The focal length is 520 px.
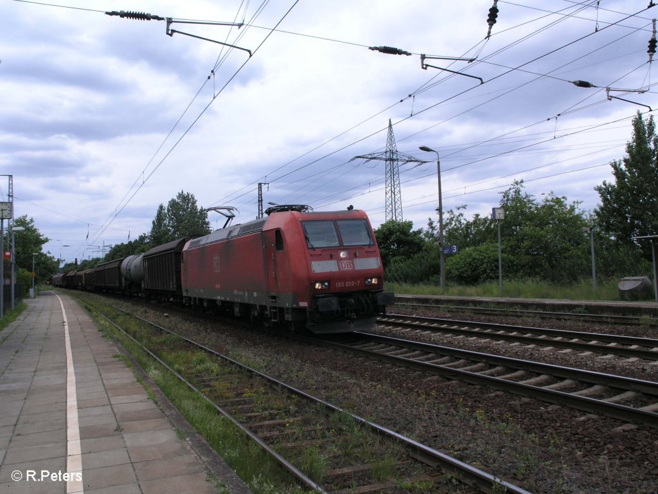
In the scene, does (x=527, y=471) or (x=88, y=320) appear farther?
(x=88, y=320)

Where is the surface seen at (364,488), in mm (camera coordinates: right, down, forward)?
(284, 1923, 4133)

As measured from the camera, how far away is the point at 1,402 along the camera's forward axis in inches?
267

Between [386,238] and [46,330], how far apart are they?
22633 mm

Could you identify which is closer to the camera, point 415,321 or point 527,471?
point 527,471

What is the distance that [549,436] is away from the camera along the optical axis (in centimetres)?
517

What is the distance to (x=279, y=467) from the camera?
459cm

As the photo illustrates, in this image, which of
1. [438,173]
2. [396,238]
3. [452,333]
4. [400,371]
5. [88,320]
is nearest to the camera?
[400,371]

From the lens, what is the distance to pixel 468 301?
20172 mm

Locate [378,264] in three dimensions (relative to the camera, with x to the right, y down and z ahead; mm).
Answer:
(1160, 397, 12078)

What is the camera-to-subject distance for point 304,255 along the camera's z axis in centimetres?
1117

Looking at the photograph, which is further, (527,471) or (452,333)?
(452,333)

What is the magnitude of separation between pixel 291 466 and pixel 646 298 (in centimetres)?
1596

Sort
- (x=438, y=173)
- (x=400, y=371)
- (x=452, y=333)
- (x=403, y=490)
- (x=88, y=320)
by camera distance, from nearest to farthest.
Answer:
(x=403, y=490)
(x=400, y=371)
(x=452, y=333)
(x=88, y=320)
(x=438, y=173)

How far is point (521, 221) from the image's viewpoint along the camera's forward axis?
103ft

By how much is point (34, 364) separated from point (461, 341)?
8.47 m

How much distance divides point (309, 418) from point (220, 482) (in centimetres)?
229

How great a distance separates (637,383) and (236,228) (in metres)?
11.0

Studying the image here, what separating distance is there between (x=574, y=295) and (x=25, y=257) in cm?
6201

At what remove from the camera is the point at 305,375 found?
27.8ft

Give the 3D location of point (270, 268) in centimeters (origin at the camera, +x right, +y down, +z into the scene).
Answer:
(-140, 51, 1233)

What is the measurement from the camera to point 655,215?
68.8 feet

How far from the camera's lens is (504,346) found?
33.8ft
